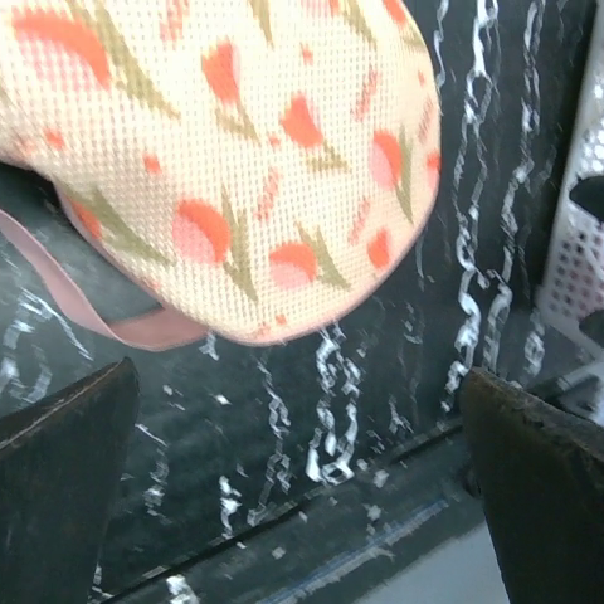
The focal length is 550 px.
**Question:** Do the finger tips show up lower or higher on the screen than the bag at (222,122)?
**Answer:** Lower.

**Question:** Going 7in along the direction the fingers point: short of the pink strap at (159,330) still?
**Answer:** No.

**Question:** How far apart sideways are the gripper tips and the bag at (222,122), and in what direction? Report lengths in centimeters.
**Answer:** left by 2.9

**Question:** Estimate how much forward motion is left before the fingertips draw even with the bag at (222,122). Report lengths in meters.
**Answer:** 0.099

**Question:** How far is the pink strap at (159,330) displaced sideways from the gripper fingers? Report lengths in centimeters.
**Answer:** left by 6.8

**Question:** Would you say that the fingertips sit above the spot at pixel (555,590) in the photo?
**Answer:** Yes.

